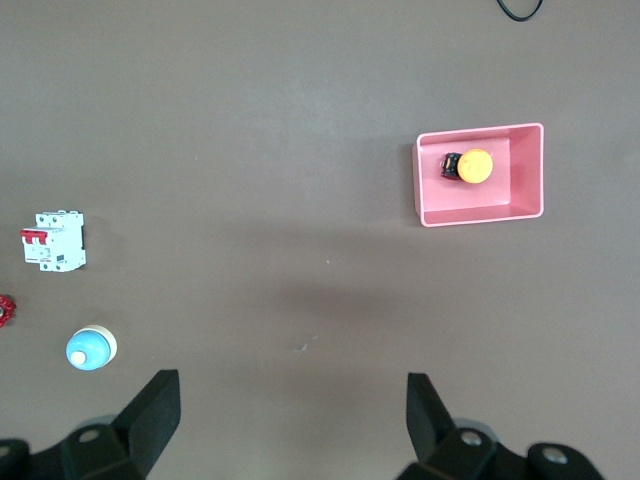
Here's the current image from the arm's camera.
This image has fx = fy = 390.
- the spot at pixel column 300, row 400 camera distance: 58.6 cm.
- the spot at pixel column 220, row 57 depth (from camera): 50.0 cm.
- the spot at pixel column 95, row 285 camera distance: 56.3 cm.
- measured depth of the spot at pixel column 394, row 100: 50.3 cm.
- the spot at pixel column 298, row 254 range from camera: 54.4 cm.
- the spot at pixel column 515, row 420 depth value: 57.9 cm.
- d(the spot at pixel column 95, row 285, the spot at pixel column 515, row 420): 65.7 cm.
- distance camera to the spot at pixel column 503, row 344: 55.8 cm.
